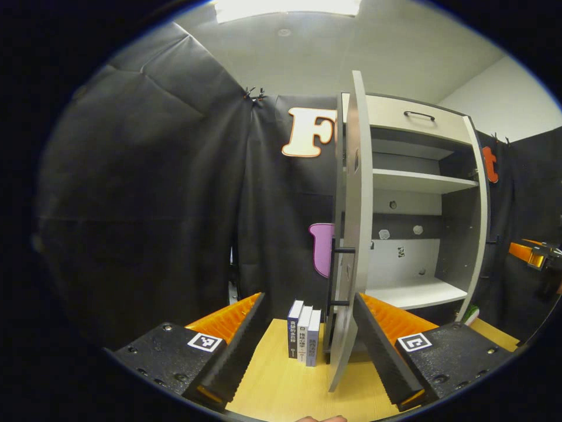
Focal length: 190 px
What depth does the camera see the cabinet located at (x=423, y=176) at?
428 mm.
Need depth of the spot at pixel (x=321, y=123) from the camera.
812 mm.
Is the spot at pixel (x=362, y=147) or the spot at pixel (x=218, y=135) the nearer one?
The spot at pixel (x=362, y=147).
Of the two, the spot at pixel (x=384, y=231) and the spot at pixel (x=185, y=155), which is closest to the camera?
The spot at pixel (x=185, y=155).
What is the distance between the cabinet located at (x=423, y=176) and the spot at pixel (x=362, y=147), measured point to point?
384 mm.
